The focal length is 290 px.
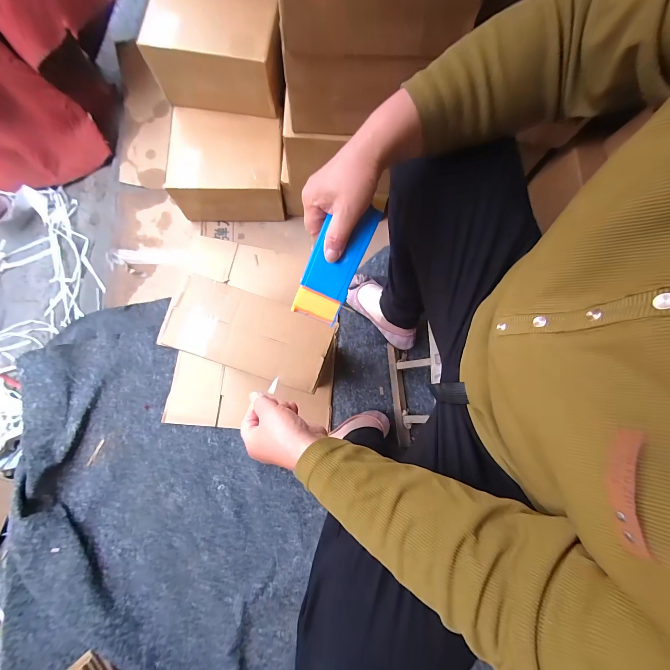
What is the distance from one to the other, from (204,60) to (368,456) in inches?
32.60

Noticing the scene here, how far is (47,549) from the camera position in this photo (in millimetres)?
602

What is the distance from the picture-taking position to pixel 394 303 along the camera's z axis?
599 millimetres

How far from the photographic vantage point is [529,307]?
0.770ft

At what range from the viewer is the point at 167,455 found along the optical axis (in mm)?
677

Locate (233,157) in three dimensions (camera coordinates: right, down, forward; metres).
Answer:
(-0.266, -0.464, 0.751)

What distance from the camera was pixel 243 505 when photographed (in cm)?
66.5

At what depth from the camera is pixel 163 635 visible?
613 millimetres

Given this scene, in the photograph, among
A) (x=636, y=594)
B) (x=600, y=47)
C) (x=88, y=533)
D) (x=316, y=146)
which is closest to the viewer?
(x=636, y=594)

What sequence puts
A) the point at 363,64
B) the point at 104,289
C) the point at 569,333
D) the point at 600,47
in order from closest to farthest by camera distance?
the point at 569,333, the point at 600,47, the point at 363,64, the point at 104,289

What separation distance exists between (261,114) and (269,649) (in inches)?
48.52

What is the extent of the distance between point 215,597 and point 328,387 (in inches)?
20.25

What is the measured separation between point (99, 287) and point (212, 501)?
62.0cm

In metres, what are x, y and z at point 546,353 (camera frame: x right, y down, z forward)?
(0.154, 0.013, 0.210)

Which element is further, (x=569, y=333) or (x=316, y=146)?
(x=316, y=146)

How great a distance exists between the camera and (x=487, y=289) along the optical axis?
1.358 feet

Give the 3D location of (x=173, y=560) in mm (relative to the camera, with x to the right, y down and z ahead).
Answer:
(-363, 507, 645)

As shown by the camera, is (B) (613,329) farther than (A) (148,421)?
No

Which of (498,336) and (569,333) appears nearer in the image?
(569,333)

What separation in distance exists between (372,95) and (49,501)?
1043 mm

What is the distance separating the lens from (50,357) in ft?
2.227

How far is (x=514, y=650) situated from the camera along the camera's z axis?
193 mm

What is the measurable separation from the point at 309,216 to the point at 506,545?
363 millimetres
